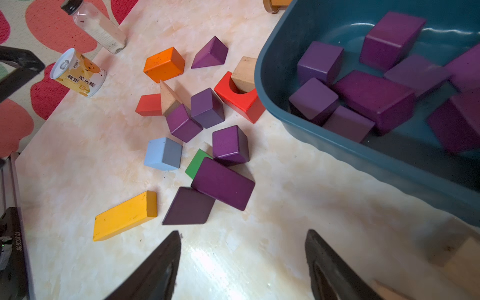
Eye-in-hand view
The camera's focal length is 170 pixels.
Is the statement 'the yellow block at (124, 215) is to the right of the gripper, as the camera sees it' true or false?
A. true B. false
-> B
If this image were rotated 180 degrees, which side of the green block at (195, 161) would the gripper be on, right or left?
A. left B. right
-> A
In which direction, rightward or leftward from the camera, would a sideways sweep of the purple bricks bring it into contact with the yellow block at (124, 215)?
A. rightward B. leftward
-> B
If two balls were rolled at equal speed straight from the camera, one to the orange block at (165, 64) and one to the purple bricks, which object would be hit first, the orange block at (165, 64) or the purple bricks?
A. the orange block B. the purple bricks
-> B
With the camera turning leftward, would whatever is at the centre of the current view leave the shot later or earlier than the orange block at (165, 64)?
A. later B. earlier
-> B
